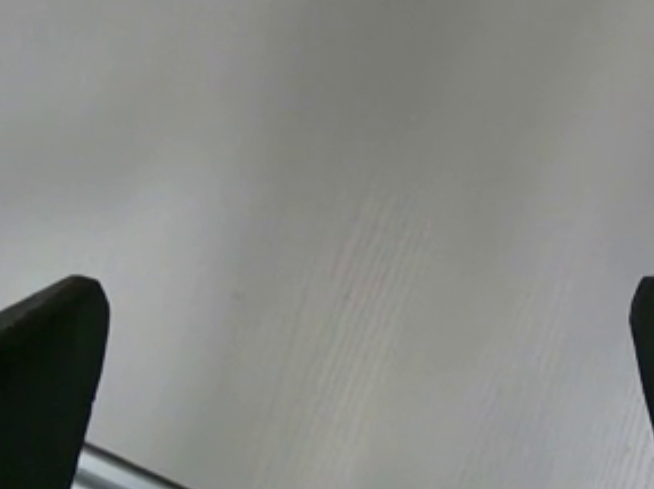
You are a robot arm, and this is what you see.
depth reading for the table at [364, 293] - 48.9 centimeters
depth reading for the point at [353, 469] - 49.0 centimeters
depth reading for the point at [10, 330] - 11.8 centimeters
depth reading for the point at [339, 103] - 49.2 centimeters
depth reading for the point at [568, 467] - 46.2 centimeters
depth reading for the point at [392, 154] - 48.5 centimeters
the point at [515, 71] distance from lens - 46.8 centimeters
